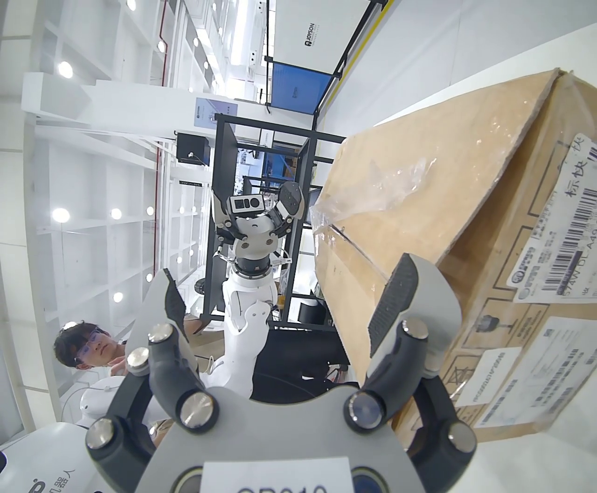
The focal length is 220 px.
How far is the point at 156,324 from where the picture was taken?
0.08m

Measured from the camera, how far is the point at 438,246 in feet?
0.40

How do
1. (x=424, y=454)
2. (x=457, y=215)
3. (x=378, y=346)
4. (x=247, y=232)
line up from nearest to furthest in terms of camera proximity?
(x=424, y=454) → (x=378, y=346) → (x=457, y=215) → (x=247, y=232)

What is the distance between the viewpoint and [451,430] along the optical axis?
6.0cm

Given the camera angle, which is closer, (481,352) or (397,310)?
(397,310)

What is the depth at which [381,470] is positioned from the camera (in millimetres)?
46

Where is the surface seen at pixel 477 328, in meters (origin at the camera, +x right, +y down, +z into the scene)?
(0.108, 0.049, 0.125)

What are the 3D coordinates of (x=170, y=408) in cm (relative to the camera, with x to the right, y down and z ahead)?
(-3.2, 4.4, 5.9)

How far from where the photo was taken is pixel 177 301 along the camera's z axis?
0.10 metres

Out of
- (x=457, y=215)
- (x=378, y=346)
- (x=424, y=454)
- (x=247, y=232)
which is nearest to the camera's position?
(x=424, y=454)

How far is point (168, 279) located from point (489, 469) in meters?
0.38

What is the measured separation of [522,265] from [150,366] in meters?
0.18

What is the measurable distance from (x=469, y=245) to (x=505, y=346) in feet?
0.24

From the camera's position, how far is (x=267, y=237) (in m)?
0.34

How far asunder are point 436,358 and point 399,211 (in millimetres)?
122

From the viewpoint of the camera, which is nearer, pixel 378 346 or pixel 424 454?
pixel 424 454

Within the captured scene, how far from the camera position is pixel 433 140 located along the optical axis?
151 mm

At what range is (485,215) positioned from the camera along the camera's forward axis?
0.380 feet

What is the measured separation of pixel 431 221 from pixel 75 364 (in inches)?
52.91

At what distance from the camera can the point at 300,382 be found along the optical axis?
0.87 meters

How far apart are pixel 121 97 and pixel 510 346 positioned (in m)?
3.86

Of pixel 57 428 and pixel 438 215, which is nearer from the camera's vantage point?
pixel 438 215

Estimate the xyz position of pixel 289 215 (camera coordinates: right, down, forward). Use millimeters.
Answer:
(-3, -40, 332)
